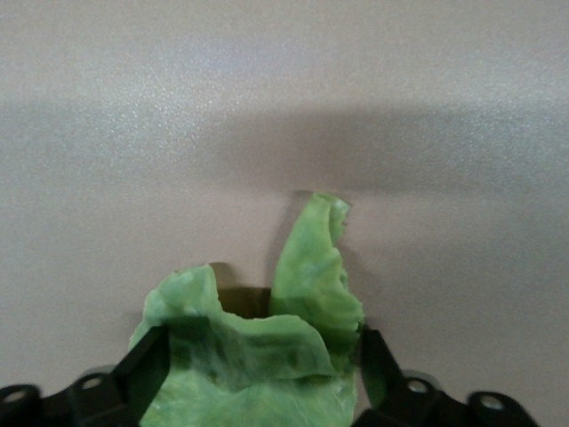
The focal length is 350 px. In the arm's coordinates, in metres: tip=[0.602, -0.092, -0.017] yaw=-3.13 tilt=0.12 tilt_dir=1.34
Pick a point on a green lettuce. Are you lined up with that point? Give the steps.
Green lettuce: pixel (279, 369)
Spot straight below the gripper: (265, 347)
Error right in the image ≈ 0.008 m
Error up in the image ≈ 0.009 m (as if seen from straight overhead; perspective puts the point's pixel below the landing spot)
Image right, in the arm's axes = (cos(yaw), sin(yaw)) = (cos(-3.13), sin(-3.13)) = (-1.000, -0.012)
Image up, in the arm's axes = (-sin(yaw), cos(yaw)) = (0.012, -1.000)
Move = error right · image right + error up · image up = 0.008 · (-1.000, -0.012) + 0.009 · (0.012, -1.000) = (-0.008, -0.009) m
Goal = tip + move = (0.602, -0.092) + (-0.008, -0.009) = (0.594, -0.101) m
Length of the move = √((-0.008)² + (-0.009)²) = 0.012 m
Lined up (within 0.02 m)? 0.012 < 0.02, so yes
